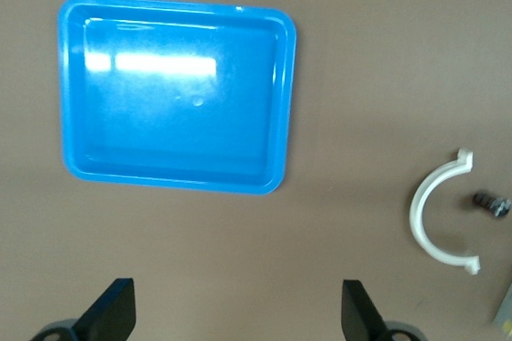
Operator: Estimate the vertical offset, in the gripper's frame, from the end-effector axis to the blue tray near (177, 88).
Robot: up 0.145 m
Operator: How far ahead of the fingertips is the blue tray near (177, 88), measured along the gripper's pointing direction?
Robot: roughly 0.378 m
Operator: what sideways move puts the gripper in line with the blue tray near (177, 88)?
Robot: left 0.114 m
